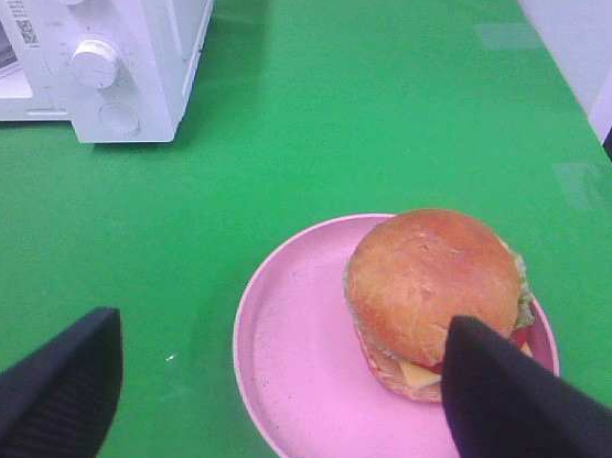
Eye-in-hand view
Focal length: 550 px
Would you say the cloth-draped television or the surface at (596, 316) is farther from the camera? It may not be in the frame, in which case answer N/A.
N/A
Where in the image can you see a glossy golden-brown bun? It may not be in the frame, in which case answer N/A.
(431, 282)
